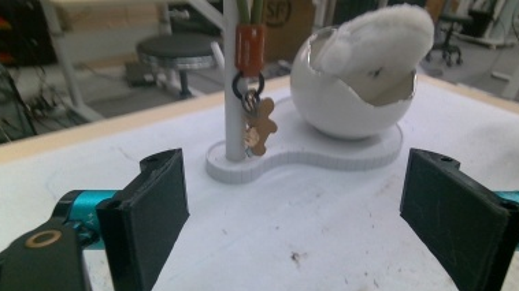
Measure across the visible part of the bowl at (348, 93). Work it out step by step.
True size ≈ 12.2 cm
Opposite edges: (295, 62), (398, 118)
Apparent size = √((398 - 295)² + (118 - 62)²) = 117 px
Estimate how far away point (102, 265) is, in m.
0.197
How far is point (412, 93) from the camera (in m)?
0.307
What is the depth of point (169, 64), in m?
0.971
